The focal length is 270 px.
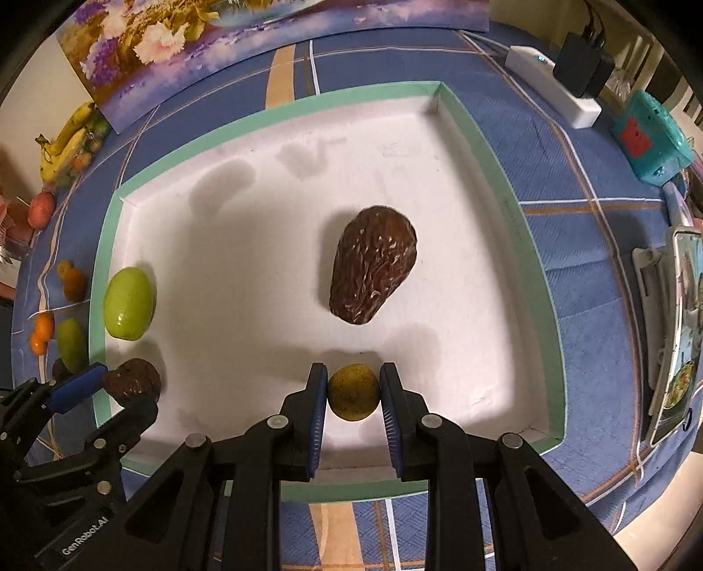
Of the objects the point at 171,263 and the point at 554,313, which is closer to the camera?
the point at 554,313

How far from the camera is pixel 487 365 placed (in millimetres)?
125

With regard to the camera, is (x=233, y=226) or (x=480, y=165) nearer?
(x=480, y=165)

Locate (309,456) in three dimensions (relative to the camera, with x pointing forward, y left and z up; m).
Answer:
(0.068, 0.012, -0.045)

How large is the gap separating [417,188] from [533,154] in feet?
0.347

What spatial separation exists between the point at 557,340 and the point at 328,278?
0.122m

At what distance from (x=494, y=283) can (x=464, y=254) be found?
2.3 cm

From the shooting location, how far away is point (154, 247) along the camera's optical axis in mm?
171

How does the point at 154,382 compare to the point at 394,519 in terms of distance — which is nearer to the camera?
the point at 394,519

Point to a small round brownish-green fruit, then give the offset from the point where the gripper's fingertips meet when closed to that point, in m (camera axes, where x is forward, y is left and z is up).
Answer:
(354, 392), offset (-0.020, -0.001, -0.002)

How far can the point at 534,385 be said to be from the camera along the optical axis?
0.114 metres

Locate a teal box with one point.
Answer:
(650,141)

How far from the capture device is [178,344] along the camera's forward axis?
5.94 inches

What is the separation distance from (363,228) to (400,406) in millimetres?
76

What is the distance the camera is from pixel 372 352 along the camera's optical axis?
13.5 cm

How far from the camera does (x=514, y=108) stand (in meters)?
0.156

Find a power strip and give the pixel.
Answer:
[554,92]

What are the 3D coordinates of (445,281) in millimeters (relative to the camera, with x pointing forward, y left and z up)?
(137, -51, 11)

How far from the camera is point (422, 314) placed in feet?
0.443

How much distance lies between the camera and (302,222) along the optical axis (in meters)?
0.155

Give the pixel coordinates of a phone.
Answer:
(686, 325)
